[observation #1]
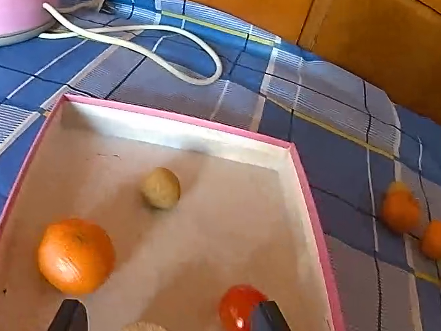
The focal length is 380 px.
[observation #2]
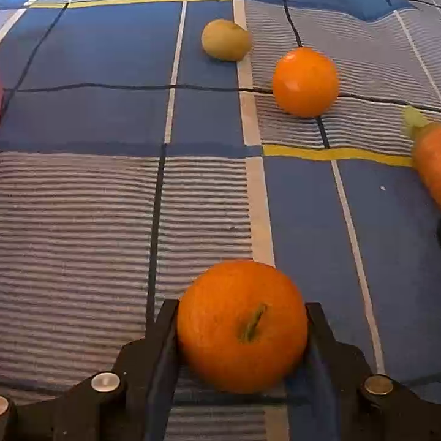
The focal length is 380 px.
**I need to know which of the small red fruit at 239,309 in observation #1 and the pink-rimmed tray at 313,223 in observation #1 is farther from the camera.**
The pink-rimmed tray.

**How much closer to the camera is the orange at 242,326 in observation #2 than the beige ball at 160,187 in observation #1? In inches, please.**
5.7 inches.

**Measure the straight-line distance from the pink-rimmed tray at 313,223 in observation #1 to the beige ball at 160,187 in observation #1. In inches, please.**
4.1 inches.

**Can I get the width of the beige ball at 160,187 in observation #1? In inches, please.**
1.1 inches.

